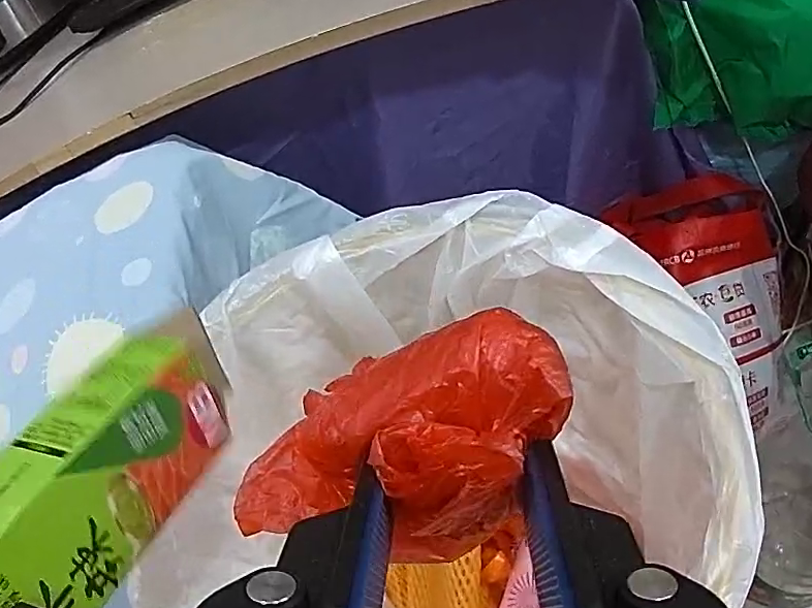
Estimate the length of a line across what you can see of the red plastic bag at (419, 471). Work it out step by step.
True span ≈ 4.3 cm
Edge pixels: (355, 365), (467, 551)
Span in the image = sqrt((467 - 355)^2 + (551 - 365)^2) = 217 px
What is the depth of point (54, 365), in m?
0.342
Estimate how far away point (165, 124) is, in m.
0.511
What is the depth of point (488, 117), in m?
0.626
